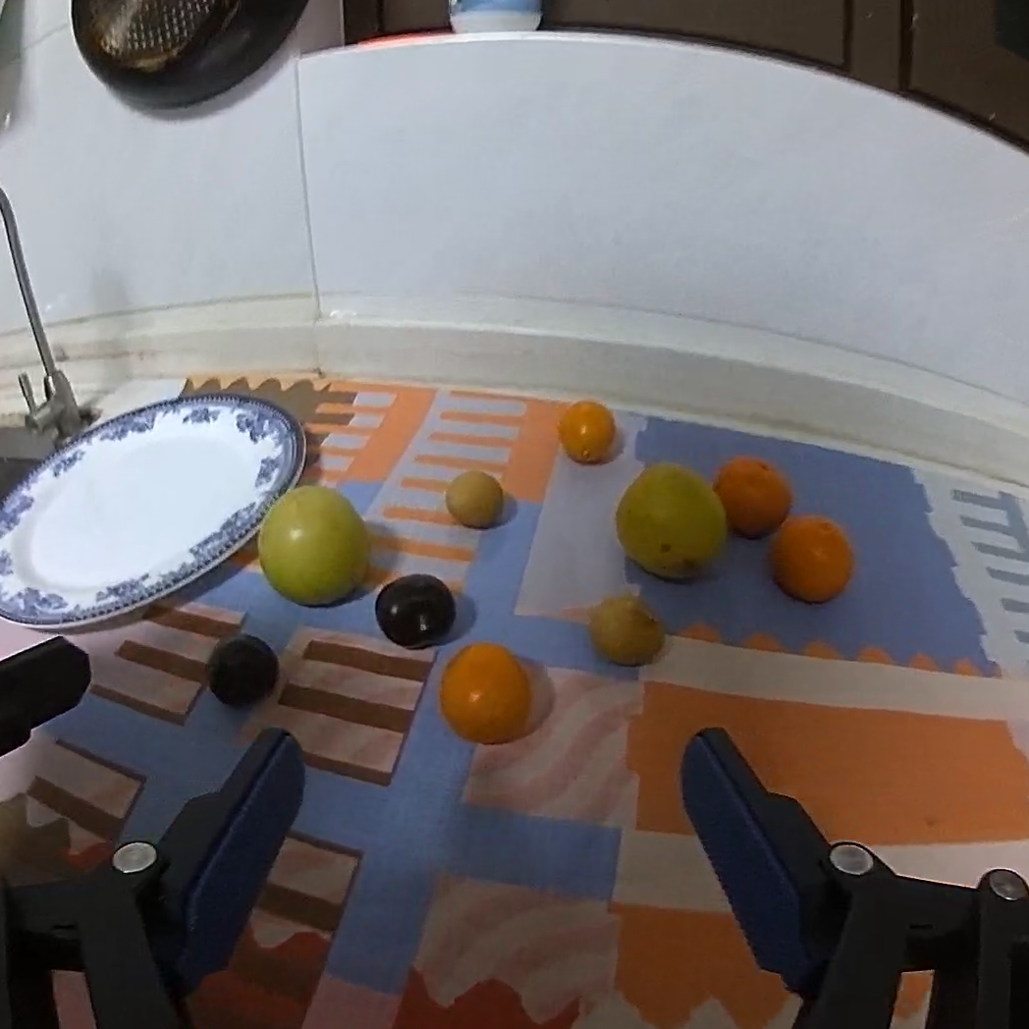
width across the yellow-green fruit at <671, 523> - 47 millimeters
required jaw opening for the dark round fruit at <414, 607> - 31 millimeters
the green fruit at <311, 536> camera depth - 233 millimeters
